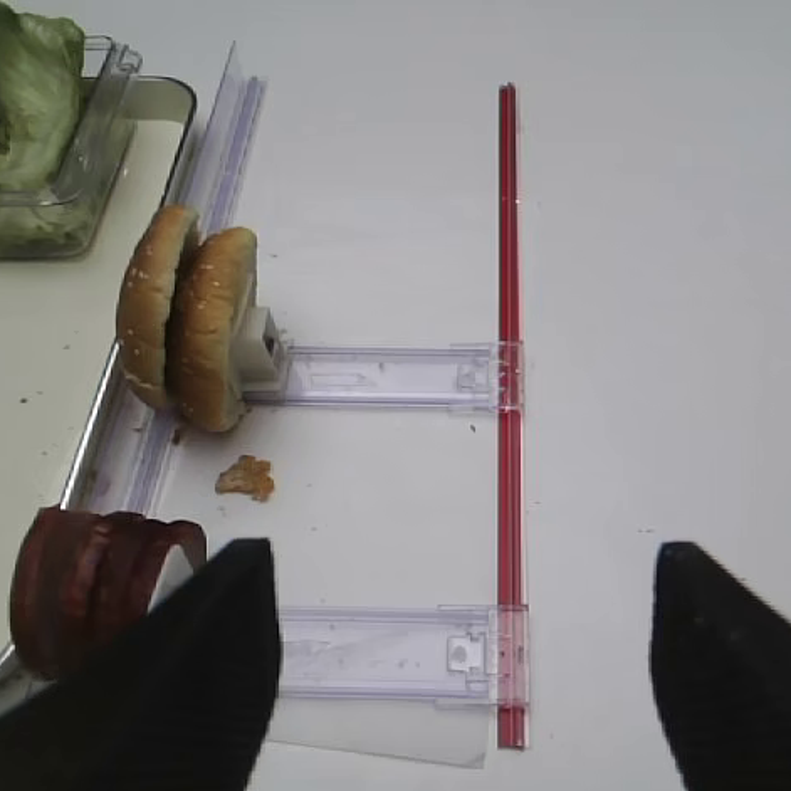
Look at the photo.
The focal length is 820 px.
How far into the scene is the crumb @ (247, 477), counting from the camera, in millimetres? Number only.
371
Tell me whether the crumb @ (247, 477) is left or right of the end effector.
left
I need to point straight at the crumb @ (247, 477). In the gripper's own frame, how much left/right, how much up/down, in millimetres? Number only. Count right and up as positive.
[-97, -104]
